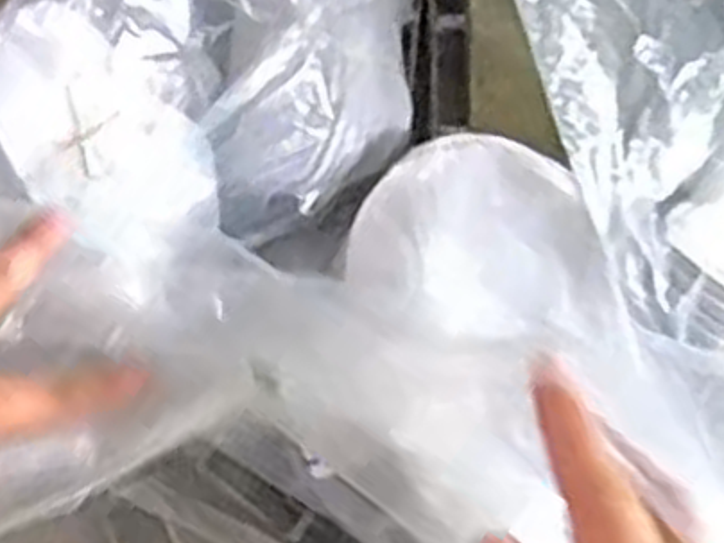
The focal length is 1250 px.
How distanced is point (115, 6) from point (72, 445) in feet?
0.671

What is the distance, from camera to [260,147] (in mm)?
559

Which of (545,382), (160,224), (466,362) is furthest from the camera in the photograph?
(160,224)

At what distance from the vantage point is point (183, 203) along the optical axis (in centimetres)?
58.5

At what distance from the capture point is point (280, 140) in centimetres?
56.0

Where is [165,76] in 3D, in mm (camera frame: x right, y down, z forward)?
(-90, -90, 570)

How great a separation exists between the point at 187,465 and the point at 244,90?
0.584 ft

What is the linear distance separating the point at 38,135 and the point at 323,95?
0.132 meters

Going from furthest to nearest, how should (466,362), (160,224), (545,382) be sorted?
(160,224) > (466,362) > (545,382)

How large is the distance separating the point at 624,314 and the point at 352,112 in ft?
0.493

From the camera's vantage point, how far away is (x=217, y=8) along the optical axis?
0.575m

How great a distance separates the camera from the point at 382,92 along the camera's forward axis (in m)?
0.598

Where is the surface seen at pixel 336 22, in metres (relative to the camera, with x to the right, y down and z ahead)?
(-0.012, -0.114, 0.574)

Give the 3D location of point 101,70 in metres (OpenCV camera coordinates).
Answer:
(-0.119, -0.092, 0.563)

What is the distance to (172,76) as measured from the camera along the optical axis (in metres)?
0.571

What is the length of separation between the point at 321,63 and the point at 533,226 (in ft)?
0.389

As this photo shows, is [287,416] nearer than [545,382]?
No

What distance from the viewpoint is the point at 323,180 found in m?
0.575

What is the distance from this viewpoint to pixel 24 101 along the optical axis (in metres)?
0.557

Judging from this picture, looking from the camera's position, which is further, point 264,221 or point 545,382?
point 264,221

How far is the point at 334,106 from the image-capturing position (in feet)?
1.869
